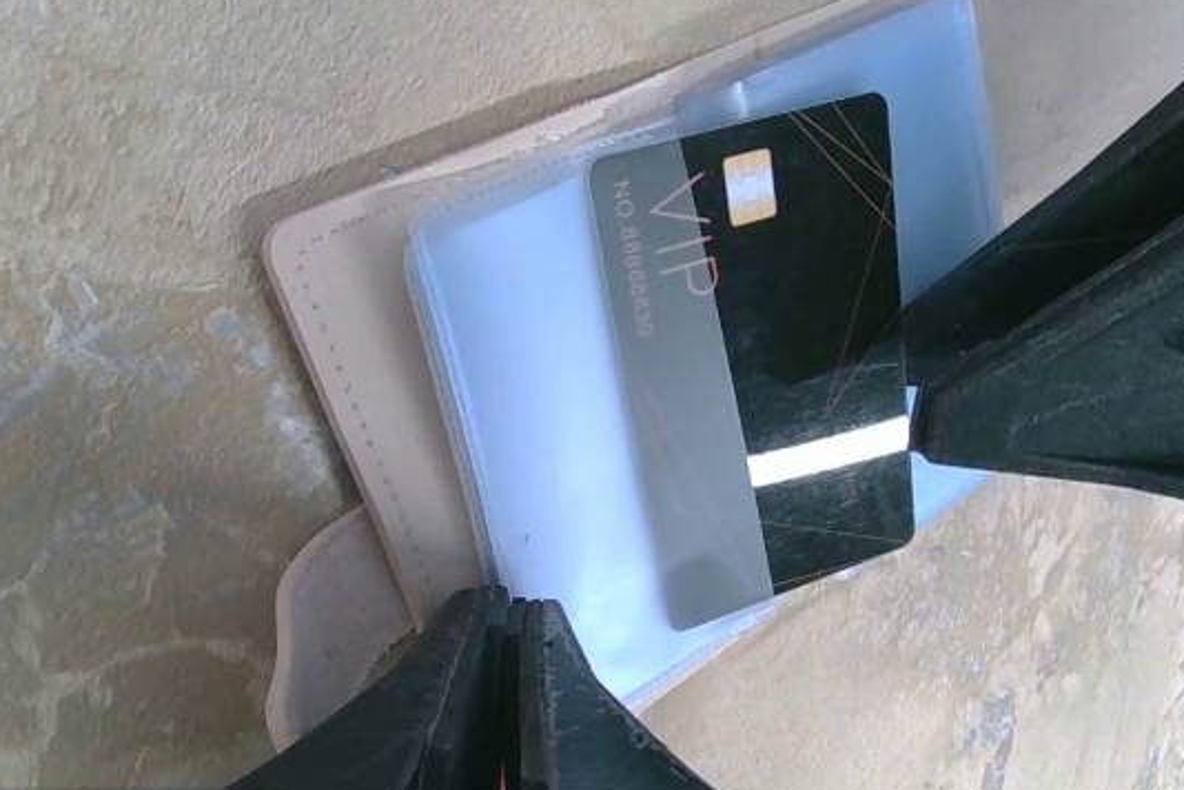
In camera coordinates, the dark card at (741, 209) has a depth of 15cm.
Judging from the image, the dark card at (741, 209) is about 8cm long.
